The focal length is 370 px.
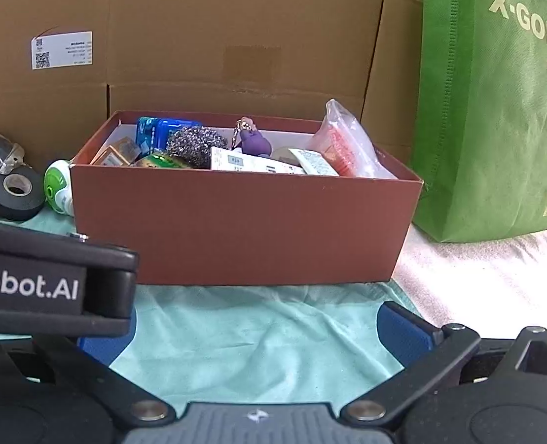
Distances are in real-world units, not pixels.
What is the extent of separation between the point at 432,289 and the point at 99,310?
416mm

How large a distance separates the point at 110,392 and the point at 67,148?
41.7cm

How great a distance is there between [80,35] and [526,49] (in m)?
0.516

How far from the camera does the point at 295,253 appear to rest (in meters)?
0.310

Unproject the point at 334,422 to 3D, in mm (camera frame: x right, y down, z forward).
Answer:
(11, 35, 56)

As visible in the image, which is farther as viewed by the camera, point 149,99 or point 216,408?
point 149,99

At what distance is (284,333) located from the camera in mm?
303

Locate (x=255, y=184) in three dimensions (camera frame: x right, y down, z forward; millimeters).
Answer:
(-13, -28, 267)

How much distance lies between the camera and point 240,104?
1.390 ft

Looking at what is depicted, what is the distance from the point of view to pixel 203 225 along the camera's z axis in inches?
10.98

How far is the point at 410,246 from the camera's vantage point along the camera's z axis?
444 millimetres

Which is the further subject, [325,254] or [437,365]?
[325,254]

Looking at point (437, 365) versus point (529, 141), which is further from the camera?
point (529, 141)

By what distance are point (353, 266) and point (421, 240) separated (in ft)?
0.566

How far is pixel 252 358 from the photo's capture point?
0.938 feet

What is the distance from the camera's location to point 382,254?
33.0 cm

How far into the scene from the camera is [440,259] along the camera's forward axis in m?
0.446

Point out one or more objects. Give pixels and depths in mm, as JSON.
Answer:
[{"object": "green fabric bag", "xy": [500, 106], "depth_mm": 338}, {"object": "brown box", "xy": [238, 229], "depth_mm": 287}]
